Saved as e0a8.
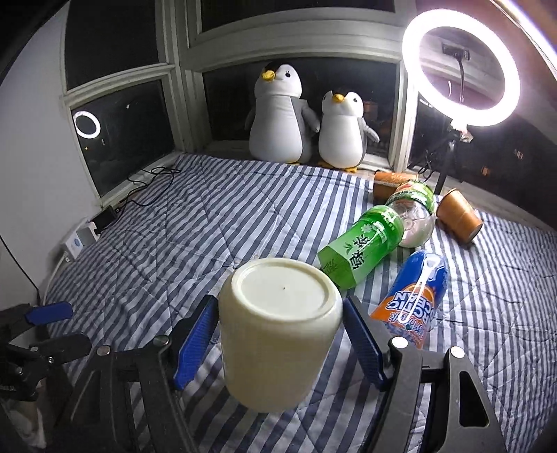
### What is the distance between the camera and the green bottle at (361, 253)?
Around 22.8 centimetres

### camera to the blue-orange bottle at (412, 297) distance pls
Around 17.1 centimetres

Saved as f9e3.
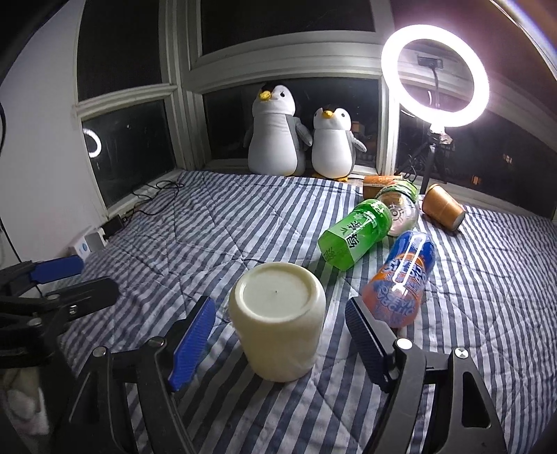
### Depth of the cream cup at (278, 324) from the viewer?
Around 12.6 centimetres

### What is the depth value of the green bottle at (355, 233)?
Around 26.8 centimetres

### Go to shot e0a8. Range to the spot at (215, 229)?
Around 36.0 centimetres

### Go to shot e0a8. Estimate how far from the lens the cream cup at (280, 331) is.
Around 8.8 centimetres

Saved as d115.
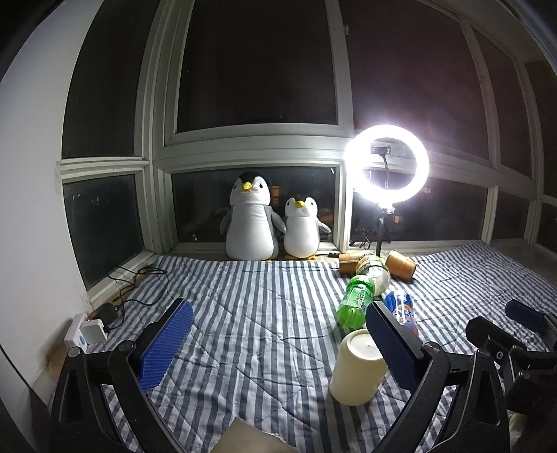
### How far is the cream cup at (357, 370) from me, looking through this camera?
Around 20.5 centimetres

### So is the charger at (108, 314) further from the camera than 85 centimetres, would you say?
Nope

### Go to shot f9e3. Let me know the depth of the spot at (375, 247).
Around 32.5 centimetres

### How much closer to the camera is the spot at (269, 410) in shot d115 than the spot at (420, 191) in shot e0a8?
5.2 centimetres

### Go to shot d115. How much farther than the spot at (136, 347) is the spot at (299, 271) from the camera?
Around 56.3 centimetres

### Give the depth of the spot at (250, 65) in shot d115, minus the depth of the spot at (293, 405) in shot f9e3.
45.3 centimetres

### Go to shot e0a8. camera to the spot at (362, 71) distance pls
Around 41.0 centimetres

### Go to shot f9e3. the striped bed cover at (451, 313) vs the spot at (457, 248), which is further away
The spot at (457, 248)

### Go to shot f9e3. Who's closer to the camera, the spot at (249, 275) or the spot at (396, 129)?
The spot at (249, 275)

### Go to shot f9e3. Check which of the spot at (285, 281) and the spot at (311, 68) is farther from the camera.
The spot at (311, 68)

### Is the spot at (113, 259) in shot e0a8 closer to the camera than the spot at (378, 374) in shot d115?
Nope

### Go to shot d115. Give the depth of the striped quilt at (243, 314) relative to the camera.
Around 44.0 centimetres

